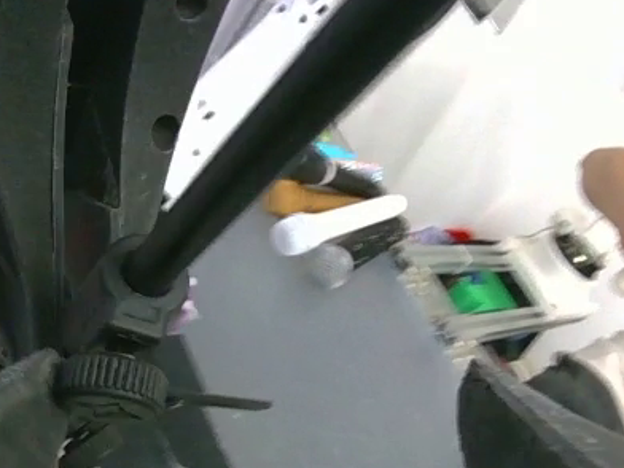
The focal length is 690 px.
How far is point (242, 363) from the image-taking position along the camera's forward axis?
25.42 inches

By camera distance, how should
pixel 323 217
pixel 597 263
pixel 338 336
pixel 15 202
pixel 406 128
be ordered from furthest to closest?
pixel 406 128 > pixel 597 263 > pixel 323 217 > pixel 338 336 > pixel 15 202

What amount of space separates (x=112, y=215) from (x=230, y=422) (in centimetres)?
45.0

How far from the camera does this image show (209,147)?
473 mm

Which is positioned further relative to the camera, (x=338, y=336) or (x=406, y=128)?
(x=406, y=128)

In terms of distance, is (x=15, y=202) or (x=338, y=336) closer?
(x=15, y=202)

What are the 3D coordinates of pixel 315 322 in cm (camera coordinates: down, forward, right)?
(9.8, 75.3, 0.4)

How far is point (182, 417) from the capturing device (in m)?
0.561

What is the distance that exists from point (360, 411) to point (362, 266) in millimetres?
231

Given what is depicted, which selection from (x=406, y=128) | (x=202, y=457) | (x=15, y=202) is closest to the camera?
(x=15, y=202)

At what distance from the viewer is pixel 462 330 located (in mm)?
910

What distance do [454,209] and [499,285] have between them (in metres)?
1.330

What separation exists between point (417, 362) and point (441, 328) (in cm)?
9.0

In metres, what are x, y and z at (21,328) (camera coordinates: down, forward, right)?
(0.025, 0.174, -0.075)

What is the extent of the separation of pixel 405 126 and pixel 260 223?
109.4 cm

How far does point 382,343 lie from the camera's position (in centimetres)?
80.0

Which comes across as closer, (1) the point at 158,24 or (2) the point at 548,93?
(1) the point at 158,24

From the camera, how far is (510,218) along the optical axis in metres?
2.593

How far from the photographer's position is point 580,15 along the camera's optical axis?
1816 millimetres

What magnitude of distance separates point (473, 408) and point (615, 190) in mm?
1069

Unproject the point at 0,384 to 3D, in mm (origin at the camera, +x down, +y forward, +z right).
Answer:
(26, 115, -53)

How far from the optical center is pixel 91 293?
143mm

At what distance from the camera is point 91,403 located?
132 millimetres
